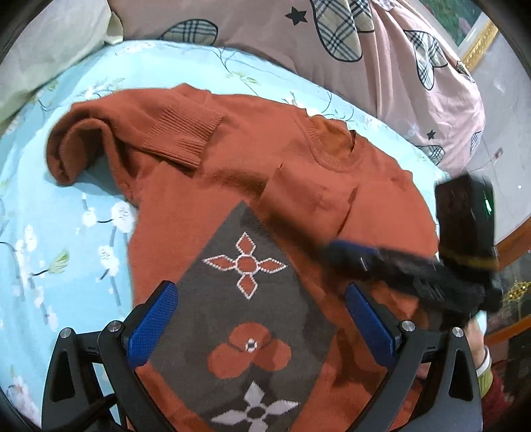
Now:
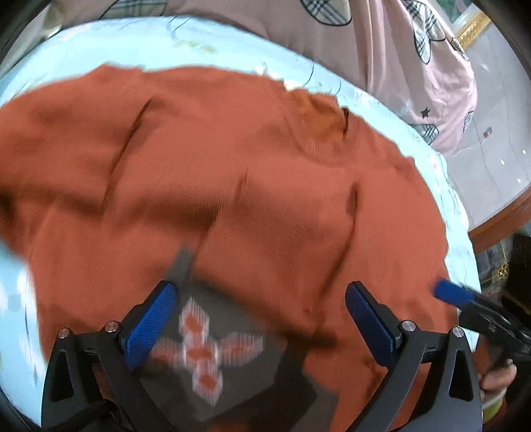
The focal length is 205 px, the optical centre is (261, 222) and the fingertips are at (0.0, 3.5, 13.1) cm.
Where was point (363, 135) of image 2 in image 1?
[367, 152]
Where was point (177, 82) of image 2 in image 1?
[234, 105]
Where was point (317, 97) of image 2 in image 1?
[331, 122]
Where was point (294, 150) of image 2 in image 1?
[312, 159]
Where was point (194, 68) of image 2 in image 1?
[244, 96]
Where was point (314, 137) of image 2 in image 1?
[327, 151]
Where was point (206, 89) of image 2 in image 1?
[253, 112]
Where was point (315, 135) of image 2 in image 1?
[328, 150]
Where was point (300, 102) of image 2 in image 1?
[317, 126]
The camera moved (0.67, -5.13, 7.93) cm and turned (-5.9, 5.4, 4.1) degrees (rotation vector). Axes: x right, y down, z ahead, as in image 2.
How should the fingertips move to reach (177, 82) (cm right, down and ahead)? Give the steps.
In image 1: (234, 105)
Lens distortion: too large to triangulate
Depth by eye ≈ 14.5 cm
Right of the camera ≈ -7.7 cm
Down from the camera ≈ -13.0 cm
Offset = (right, down, depth) - fingertips = (-7.7, -13.0, 14.5) - (0.0, 3.5, 13.1) = (-7.7, -16.5, 1.4) cm
If I closed now, would that point be between the fingertips? no
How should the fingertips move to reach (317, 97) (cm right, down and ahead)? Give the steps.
In image 1: (331, 122)
Lens distortion: too large to triangulate
Depth by eye ≈ 21.6 cm
Right of the camera ≈ 7.1 cm
Down from the camera ≈ -15.8 cm
Offset = (right, down, depth) - fingertips = (7.1, -15.8, 21.6) - (0.0, 3.5, 13.1) = (7.1, -19.3, 8.5) cm
If I closed now, would that point be between the fingertips? no
